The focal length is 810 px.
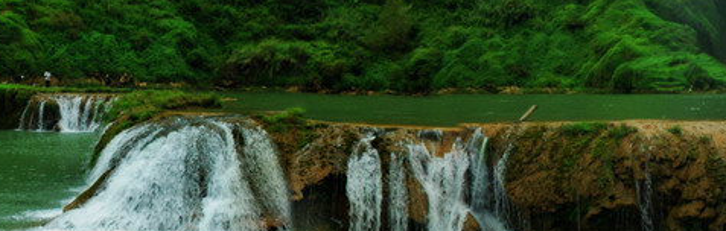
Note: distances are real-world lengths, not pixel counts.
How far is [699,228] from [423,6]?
5076 cm

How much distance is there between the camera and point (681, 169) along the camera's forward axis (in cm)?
1053

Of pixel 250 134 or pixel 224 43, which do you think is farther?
pixel 224 43

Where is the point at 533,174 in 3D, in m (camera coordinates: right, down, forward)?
(2.37, 0.81, 11.28)

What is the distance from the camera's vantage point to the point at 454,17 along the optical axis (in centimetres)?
5677

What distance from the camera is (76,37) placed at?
51.9 m

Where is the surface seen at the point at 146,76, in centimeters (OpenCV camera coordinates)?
(-1352, -243, 5099)

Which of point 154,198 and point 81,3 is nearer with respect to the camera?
point 154,198

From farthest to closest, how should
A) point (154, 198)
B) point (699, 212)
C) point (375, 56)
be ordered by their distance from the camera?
point (375, 56) → point (154, 198) → point (699, 212)

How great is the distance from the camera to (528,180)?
11.3 metres

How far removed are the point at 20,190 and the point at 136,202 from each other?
154 inches

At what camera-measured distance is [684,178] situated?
1048 cm

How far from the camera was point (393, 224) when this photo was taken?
11.7 metres

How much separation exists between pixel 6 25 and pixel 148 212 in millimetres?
38722

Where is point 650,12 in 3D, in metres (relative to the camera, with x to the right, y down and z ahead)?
(17.07, -6.10, 48.11)

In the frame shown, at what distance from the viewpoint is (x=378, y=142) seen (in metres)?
12.3

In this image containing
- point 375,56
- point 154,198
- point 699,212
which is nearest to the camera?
point 699,212

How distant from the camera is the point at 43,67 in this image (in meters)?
46.7

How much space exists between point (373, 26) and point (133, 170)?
141 feet

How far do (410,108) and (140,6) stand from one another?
39.0 metres

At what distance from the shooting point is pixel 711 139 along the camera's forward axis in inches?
418

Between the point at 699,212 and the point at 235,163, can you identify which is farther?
the point at 235,163

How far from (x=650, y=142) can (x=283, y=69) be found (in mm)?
40256
